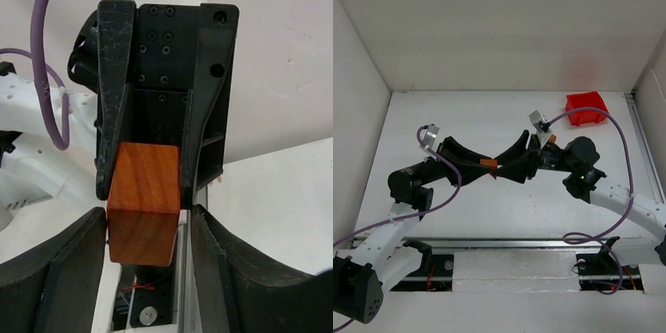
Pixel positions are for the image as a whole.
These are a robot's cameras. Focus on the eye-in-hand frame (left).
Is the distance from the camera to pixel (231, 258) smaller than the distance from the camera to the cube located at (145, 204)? Yes
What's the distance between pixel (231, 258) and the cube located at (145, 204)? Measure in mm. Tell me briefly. The segment joining pixel (231, 258) and the cube located at (145, 204) has a length of 58 millimetres.
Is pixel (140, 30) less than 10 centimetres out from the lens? No
